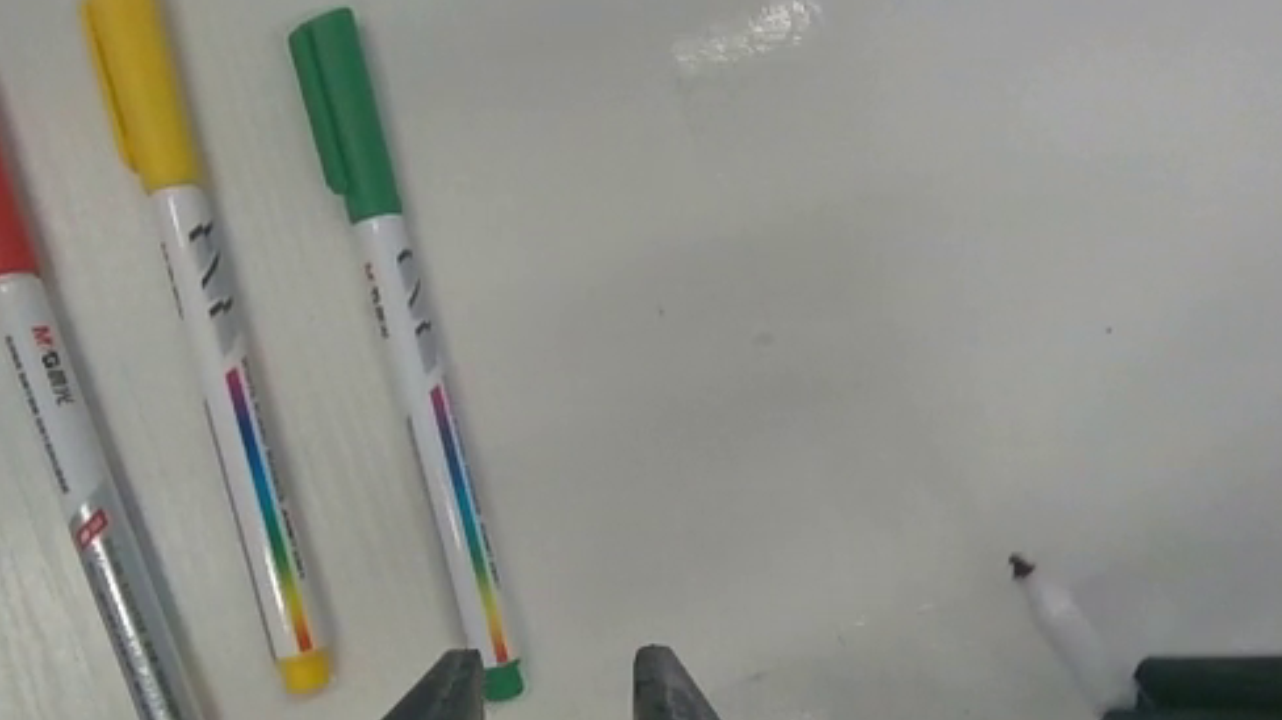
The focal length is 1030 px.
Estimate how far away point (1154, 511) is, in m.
0.250
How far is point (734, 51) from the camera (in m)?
0.223
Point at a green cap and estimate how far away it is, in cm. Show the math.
Location: (334, 82)
Edges: (317, 17), (370, 217)
Size in the image = sqrt((370 - 317)^2 + (217 - 17)^2) = 207 px
True size: about 3.9 cm
Depth = focal length * true size / size in the image = 1030 * 3.9 / 207 = 19.4 cm
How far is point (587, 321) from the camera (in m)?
0.217
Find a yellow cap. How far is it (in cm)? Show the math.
Location: (119, 9)
Edges: (102, 87), (171, 69)
Size in the image = sqrt((171 - 102)^2 + (87 - 69)^2) = 71 px
True size: about 1.3 cm
Depth = focal length * true size / size in the image = 1030 * 1.3 / 71 = 18.9 cm
